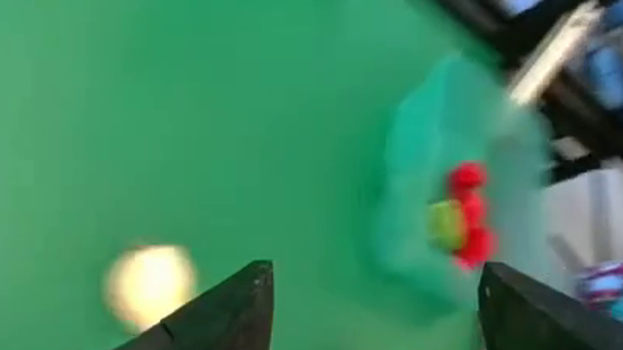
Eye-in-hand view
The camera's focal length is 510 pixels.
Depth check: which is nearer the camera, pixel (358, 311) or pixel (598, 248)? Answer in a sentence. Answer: Pixel (358, 311) is nearer.
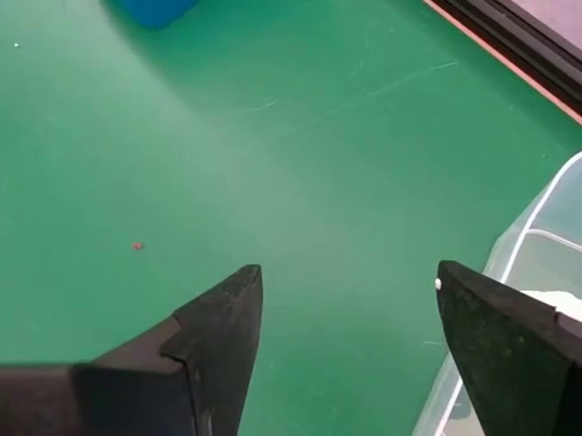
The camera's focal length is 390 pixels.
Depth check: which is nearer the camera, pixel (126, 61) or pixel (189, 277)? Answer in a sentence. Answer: Pixel (189, 277) is nearer.
